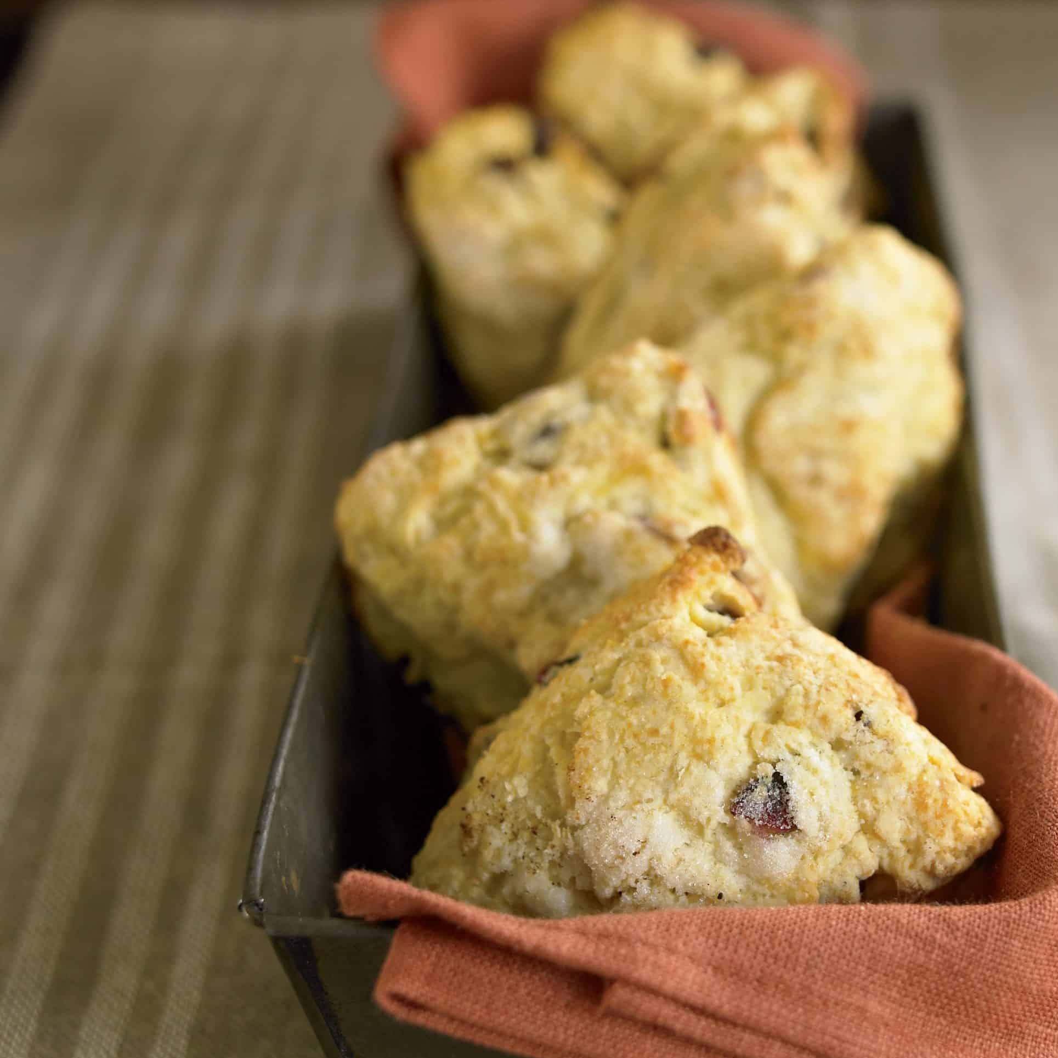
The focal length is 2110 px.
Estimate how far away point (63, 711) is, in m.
0.52
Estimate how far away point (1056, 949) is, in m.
0.35
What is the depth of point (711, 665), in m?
0.37
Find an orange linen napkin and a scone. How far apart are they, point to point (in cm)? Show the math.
Orange linen napkin: pixel (866, 979), depth: about 34.7 cm
Scone: pixel (705, 768), depth: about 36.3 cm
Gap in the image plane: about 4.2 cm
Depth gap = 36.3 - 34.7 = 1.6 cm
Straight-line distance = sqrt(gap in the image plane^2 + depth gap^2) = sqrt(4.2^2 + 1.6^2) = 4.5 cm
